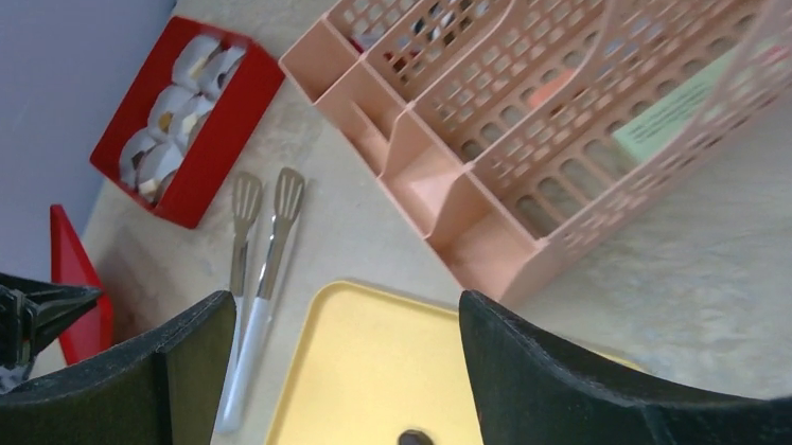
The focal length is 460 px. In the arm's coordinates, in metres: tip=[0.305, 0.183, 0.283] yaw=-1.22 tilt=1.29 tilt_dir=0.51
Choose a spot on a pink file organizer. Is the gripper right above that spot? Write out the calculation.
Pink file organizer: at (529, 118)
Where the gripper would land: (509, 371)
Offset right in the picture ≈ 0.053 m
Offset up in the picture ≈ 0.167 m
Picture right, in the arm's axes = (cos(yaw), sin(yaw)) = (cos(-1.22), sin(-1.22)) = (0.344, -0.939)
Picture up, in the arm's axes = (-sin(yaw), cos(yaw)) = (0.939, 0.344)
Move = offset right × picture right + offset up × picture up = 0.053 × (0.344, -0.939) + 0.167 × (0.939, 0.344) = (0.175, 0.008) m
New position = tip + move = (0.305, 0.183) + (0.175, 0.008) = (0.480, 0.191) m
Distance to move = √(0.175² + 0.008²) = 0.175 m
Lined up (within 0.02 m)? 0.175 ≥ 0.02, so no
